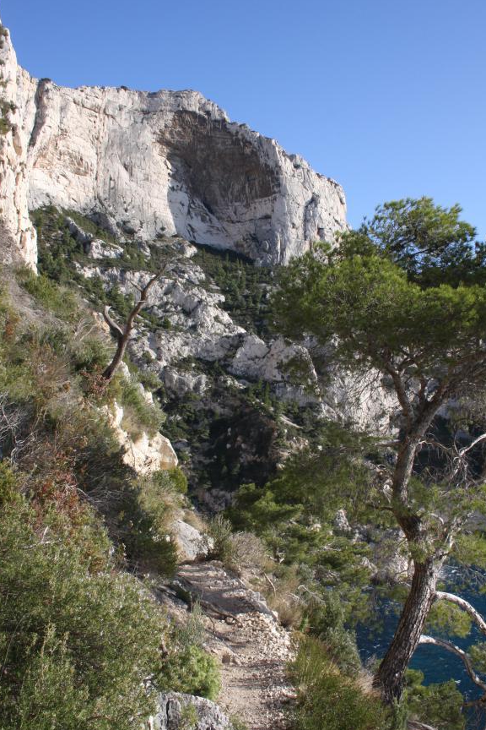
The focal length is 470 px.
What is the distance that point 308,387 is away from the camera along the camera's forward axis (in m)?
6.04

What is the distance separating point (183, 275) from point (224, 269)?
270 inches

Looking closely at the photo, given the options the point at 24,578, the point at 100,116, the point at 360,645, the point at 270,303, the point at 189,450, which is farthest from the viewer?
the point at 100,116

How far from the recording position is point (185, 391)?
110ft

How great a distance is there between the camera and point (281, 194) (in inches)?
2050

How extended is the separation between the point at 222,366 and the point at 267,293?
1180 inches

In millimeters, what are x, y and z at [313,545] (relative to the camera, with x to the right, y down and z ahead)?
(1528, 3911, 10021)

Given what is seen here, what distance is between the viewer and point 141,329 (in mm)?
34849

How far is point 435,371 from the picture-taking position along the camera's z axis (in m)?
5.36

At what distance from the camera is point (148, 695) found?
2.36 metres

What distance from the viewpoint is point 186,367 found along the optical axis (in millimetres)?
35168

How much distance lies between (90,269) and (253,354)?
1409 centimetres

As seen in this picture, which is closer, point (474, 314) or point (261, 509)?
point (474, 314)

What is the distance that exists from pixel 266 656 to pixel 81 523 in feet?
8.57

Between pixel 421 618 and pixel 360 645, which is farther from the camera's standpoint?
pixel 360 645

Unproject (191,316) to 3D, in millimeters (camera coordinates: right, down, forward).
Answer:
(-4189, -3965, 38449)

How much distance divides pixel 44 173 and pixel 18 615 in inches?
1802

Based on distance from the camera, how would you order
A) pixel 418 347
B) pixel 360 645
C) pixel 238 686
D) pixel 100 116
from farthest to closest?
pixel 100 116, pixel 360 645, pixel 418 347, pixel 238 686

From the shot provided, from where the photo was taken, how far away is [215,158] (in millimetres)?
51810

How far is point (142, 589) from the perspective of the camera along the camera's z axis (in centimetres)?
311

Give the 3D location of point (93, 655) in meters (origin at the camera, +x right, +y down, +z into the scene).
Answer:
(-0.74, 1.43, 2.26)

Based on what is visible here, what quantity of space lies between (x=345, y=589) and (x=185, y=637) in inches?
267
